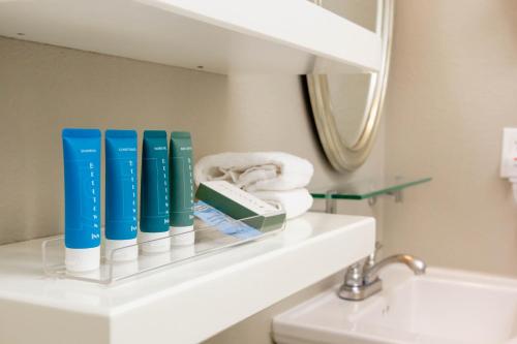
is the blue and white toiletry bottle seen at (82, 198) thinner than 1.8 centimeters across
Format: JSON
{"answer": false}
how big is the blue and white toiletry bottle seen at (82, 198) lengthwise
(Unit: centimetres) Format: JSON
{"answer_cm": 12.1}
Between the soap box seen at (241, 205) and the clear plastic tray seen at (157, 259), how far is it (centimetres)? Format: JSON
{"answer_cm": 14.2}
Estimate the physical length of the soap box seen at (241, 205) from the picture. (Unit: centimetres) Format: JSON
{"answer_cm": 9.6}
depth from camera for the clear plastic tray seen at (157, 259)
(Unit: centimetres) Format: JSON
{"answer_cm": 84.1}
